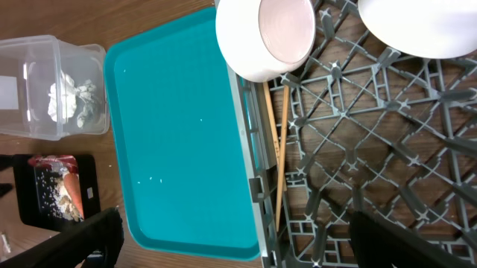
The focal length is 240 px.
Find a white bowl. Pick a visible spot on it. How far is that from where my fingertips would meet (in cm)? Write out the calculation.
Where the fingertips would meet: pixel (235, 221), depth ≈ 9.5 cm
White bowl: pixel (265, 28), depth ≈ 23.4 cm
Forward = object depth - fingertip depth = 23.4 - 9.5 = 13.9 cm
Right of the fingertips ≈ 2.9 cm
Down from the fingertips ≈ -13.6 cm
Distance = sqrt(forward^2 + right^2 + down^2) = sqrt(13.9^2 + 2.9^2 + (-13.6)^2) = 19.7 cm
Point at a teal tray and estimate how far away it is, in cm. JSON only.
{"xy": [188, 202], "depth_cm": 44.4}
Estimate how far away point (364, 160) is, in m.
0.31
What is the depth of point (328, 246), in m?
0.33
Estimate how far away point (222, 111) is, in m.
0.40
